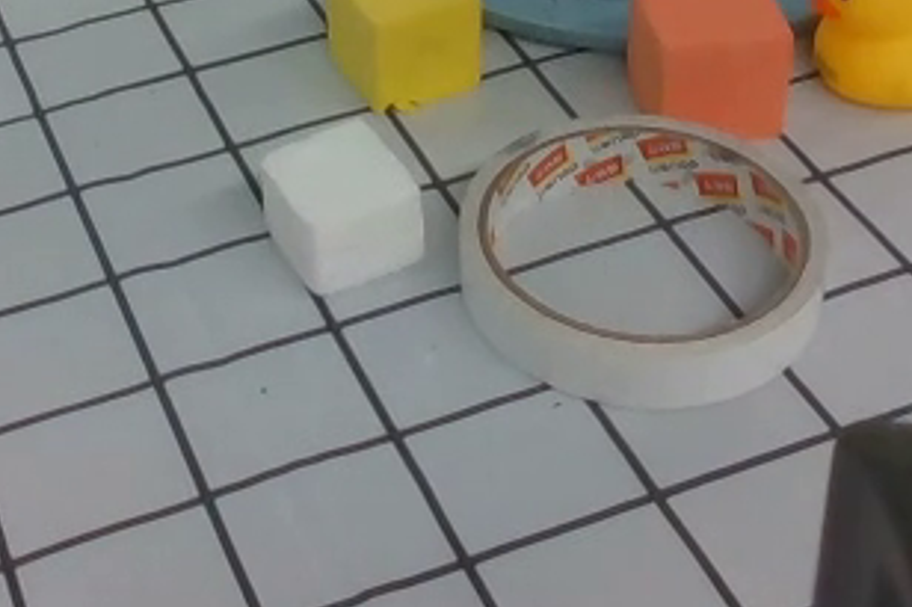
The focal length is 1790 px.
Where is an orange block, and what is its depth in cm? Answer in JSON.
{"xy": [709, 37], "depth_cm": 45.5}
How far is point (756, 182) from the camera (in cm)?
44.0
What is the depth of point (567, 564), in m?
0.369
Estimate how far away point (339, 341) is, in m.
0.424
